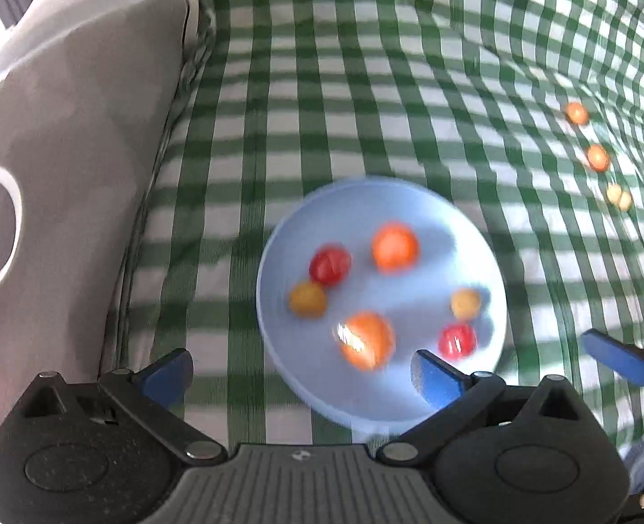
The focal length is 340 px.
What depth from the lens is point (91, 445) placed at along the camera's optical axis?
49 millimetres

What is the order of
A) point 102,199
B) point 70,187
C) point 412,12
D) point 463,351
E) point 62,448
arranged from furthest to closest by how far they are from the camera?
1. point 412,12
2. point 463,351
3. point 102,199
4. point 70,187
5. point 62,448

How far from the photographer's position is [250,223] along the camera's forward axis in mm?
276

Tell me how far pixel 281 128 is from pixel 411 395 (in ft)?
0.908

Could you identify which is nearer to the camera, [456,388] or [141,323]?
[456,388]

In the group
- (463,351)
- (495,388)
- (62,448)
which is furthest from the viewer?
(463,351)

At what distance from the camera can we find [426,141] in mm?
336

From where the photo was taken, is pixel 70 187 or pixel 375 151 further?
pixel 375 151

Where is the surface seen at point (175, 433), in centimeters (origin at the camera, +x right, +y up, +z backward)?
(-3.2, -3.8, -6.2)

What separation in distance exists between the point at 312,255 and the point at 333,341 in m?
0.067

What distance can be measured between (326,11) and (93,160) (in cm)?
39.0

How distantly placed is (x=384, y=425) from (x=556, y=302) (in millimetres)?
217

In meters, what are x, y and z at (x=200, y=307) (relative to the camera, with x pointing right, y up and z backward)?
(-0.092, -0.035, -0.242)

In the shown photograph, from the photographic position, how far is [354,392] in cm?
22.1

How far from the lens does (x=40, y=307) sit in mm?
131

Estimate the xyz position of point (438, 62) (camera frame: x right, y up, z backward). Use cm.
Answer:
(17.1, 28.7, -39.9)

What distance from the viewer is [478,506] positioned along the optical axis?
4.1 cm

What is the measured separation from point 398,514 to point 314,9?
53.0 centimetres

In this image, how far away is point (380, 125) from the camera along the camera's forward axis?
1.113 ft

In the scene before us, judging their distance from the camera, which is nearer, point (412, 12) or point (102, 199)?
point (102, 199)

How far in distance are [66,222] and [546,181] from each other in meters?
0.471

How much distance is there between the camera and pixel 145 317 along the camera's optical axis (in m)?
0.231

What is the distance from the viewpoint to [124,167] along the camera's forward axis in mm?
219
